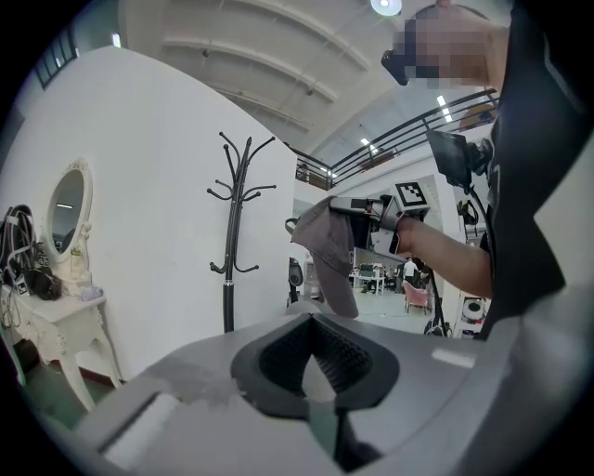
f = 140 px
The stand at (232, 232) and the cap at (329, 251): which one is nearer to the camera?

Looks like the cap.

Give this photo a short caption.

A person uses a handheld gripper to hold a grey cap near a black coat stand.

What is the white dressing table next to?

The white dressing table is next to a white wall.

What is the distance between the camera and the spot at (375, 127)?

389.6 cm or so.

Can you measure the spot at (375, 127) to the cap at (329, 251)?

Close to 611.7 cm.

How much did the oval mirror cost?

Can't tell from the photo.

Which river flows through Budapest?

The Danube.

